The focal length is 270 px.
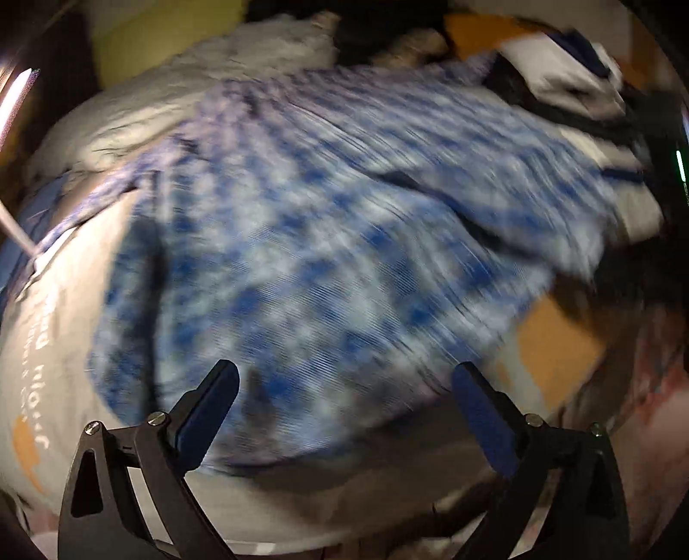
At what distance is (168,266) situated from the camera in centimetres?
17.0

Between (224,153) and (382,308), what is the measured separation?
0.290 meters

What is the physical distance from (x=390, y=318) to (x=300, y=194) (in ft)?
0.403

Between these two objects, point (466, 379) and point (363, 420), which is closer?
point (466, 379)

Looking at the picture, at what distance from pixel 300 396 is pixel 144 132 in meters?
0.782

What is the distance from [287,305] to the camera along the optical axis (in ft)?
0.453

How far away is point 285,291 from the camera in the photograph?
142mm

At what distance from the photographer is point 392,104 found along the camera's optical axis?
30.8 centimetres

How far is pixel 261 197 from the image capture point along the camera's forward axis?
8.04 inches

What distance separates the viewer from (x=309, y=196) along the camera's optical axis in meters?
0.193

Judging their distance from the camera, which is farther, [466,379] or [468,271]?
[468,271]

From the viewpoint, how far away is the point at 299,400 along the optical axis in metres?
0.120

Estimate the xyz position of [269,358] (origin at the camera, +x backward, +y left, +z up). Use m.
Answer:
(-0.128, 0.037, -0.036)

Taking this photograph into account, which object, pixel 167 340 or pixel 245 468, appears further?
pixel 167 340

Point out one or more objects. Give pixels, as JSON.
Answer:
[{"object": "blue tie-dye shirt", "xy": [327, 241]}, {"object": "grey garment", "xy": [56, 344]}]

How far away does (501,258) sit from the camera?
0.471 ft

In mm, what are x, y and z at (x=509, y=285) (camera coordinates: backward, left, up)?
(-135, -100, 1)

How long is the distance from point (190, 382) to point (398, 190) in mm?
180
